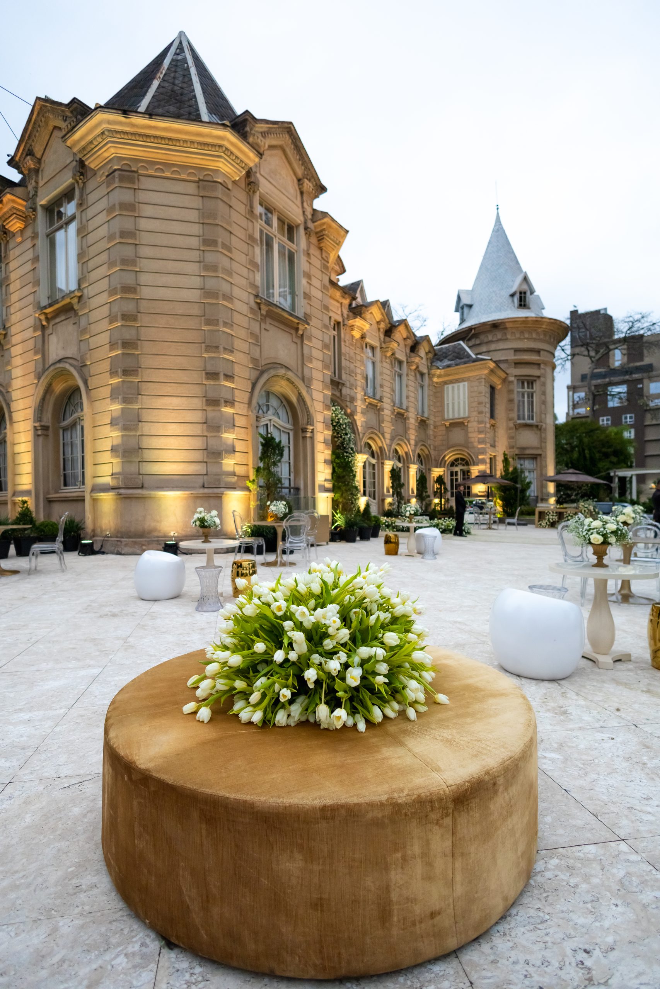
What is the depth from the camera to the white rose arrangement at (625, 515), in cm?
462.1
